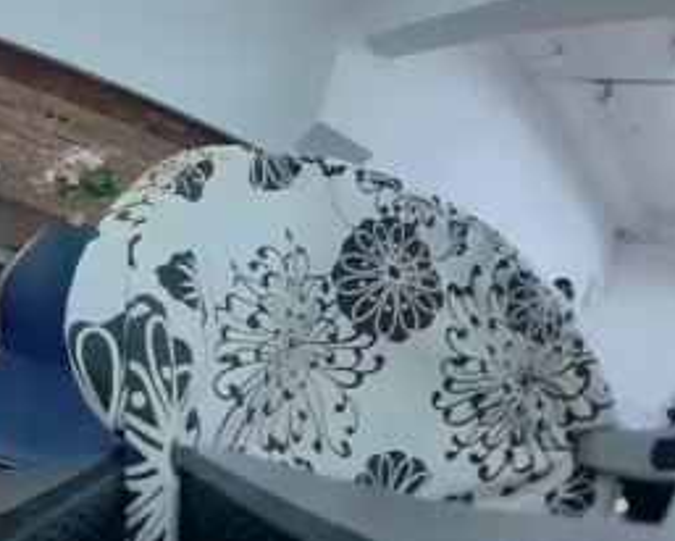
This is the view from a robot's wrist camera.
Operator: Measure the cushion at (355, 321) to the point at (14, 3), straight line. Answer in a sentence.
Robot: The distance of the cushion at (355, 321) from the point at (14, 3) is about 1.72 m.
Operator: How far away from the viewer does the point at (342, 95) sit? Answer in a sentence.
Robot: The point at (342, 95) appears at a camera distance of 1.88 m.
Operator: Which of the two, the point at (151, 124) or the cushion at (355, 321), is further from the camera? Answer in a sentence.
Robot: Comparing the cushion at (355, 321) and the point at (151, 124), the more distant object is the point at (151, 124).
